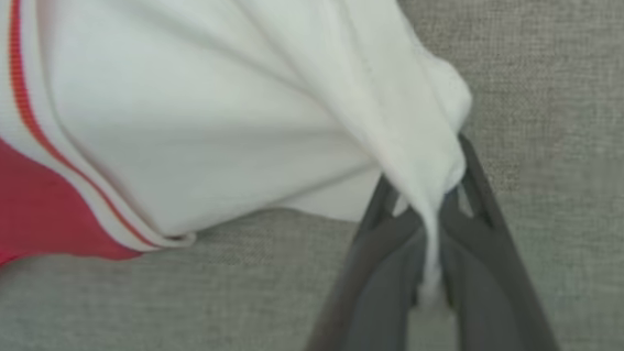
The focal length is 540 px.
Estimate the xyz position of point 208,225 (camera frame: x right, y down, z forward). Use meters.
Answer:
(-0.027, 0.013, 0.155)

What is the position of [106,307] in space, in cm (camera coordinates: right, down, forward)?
(-5.9, 3.8, 17.8)

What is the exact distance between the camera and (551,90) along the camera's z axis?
0.132m

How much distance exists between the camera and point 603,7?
0.126m

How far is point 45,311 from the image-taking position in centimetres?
18.5

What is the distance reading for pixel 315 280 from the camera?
0.157 metres

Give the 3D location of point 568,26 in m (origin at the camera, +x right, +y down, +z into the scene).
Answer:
(0.067, -0.038, 0.129)

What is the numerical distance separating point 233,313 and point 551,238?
0.091 meters

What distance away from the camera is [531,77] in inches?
5.25

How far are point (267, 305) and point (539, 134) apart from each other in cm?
8.9

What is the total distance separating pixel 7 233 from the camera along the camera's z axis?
0.577ft

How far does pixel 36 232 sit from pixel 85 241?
15 millimetres

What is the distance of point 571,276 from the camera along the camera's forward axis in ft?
0.452

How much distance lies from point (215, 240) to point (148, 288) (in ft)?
0.084

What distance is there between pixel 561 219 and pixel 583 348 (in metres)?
0.035

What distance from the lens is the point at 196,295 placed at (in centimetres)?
16.8

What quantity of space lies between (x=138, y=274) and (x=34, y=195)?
0.117ft

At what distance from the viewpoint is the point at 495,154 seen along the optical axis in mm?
139
